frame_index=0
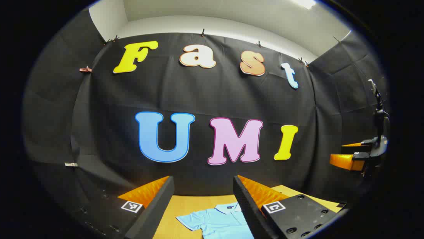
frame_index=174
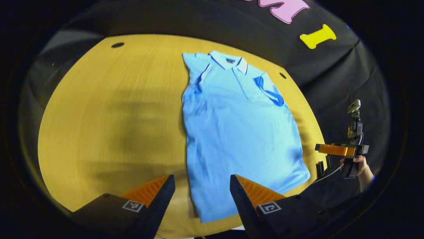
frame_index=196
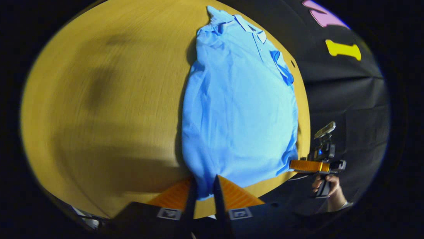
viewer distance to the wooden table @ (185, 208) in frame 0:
0.550 metres.
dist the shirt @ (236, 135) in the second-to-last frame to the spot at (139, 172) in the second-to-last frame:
0.199 metres.
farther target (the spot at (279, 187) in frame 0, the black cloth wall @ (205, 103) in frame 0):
The spot at (279, 187) in frame 0.
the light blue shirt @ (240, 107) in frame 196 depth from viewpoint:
0.185 metres.
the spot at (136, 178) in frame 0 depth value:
0.609 metres.
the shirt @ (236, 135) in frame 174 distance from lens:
0.255 metres.
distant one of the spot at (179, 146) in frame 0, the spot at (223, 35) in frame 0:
The spot at (223, 35) in frame 0.
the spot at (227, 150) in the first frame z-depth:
0.721 metres.
